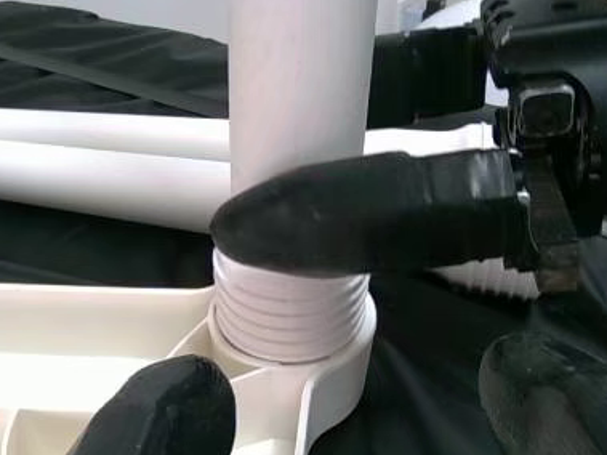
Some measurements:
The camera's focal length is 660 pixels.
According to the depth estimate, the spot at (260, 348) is 18 cm from the camera.
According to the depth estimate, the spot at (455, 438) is 20 cm from the camera.
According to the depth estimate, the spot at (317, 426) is 19 cm from the camera.
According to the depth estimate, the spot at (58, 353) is 21 cm from the camera.
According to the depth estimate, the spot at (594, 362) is 8 cm from the camera.
